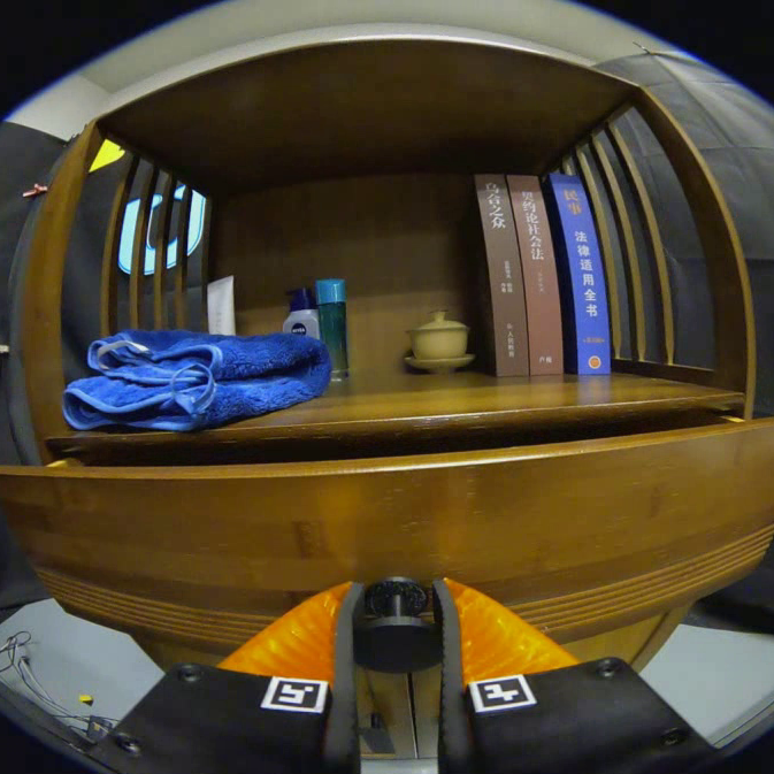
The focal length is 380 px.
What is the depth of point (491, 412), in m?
0.189
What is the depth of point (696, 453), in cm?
13.5
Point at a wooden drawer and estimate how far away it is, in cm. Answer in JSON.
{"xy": [393, 523], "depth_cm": 13.5}
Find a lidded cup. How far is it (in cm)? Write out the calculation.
Pixel: (439, 342)
Endpoints: (410, 347), (467, 337)
Apparent size = sqrt((467 - 410)^2 + (347 - 337)^2) = 58 px
Real size: about 7.1 cm
Depth = focal length * real size / apparent size = 380 * 7.1 / 58 = 46.5 cm
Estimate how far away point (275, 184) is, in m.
0.452
